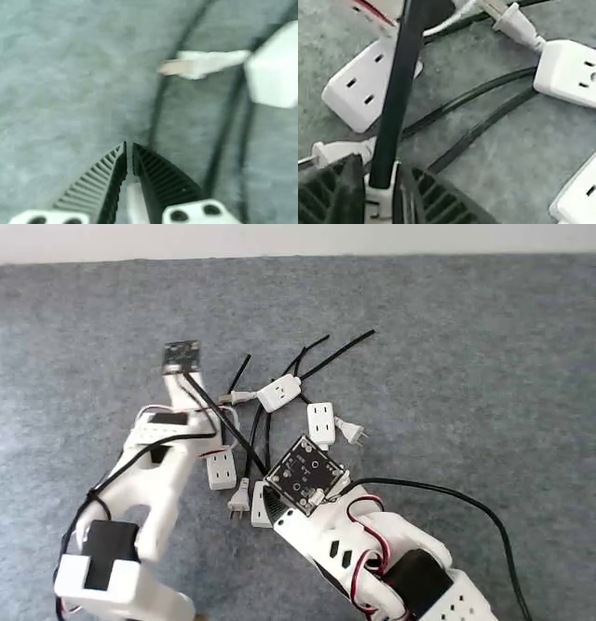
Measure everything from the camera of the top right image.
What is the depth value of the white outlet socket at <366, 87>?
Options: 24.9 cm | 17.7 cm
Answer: 24.9 cm
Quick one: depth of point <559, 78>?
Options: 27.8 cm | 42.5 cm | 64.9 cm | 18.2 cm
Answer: 27.8 cm
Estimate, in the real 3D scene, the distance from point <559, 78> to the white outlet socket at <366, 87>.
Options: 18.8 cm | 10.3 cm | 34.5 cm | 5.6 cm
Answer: 10.3 cm
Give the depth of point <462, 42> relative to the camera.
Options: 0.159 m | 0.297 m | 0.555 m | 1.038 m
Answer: 0.297 m
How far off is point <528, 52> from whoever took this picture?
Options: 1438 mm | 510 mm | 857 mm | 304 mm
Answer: 304 mm
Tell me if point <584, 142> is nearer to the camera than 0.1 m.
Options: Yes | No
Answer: No
